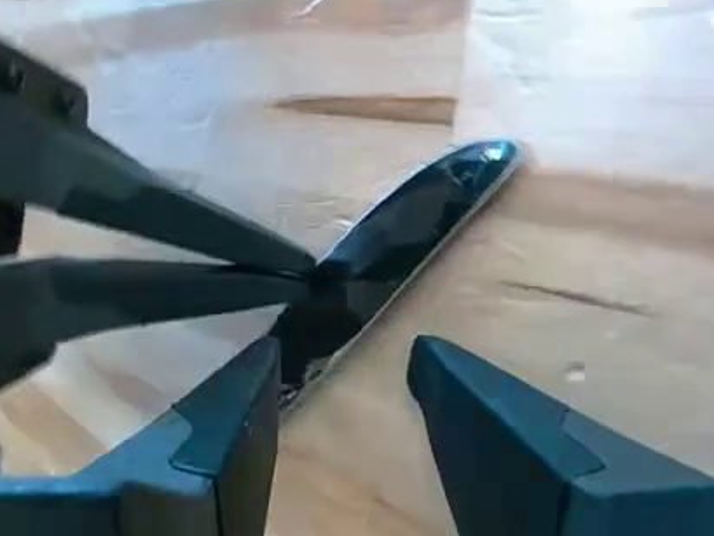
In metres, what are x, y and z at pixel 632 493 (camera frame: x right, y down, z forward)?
(0.026, 0.021, 0.055)

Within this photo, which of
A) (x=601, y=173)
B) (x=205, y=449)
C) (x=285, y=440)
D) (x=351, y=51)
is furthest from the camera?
(x=285, y=440)

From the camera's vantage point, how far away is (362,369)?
11.6 cm

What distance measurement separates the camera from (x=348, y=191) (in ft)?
0.366

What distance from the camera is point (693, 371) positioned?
80mm

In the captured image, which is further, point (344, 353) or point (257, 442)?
point (344, 353)

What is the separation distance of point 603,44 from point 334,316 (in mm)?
66

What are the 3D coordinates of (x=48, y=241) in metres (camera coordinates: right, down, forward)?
(-0.111, -0.009, 0.195)

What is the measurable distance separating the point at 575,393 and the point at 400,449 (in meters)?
0.037

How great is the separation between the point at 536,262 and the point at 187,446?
2.30 inches

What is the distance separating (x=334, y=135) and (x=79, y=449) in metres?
0.162

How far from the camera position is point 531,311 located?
0.092 metres

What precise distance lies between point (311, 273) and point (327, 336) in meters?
0.013

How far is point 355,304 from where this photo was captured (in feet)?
0.367

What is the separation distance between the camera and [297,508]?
132 mm

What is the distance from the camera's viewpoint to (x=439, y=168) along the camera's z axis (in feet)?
0.319

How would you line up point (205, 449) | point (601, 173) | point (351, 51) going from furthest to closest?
point (351, 51) → point (601, 173) → point (205, 449)

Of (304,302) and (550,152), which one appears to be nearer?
(550,152)

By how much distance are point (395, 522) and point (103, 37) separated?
0.498 ft

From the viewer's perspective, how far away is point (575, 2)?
8.3 centimetres

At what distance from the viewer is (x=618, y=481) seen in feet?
0.198

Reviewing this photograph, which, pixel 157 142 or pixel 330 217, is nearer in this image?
pixel 330 217

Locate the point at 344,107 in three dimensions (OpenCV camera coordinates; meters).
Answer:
(-0.003, -0.031, 0.110)
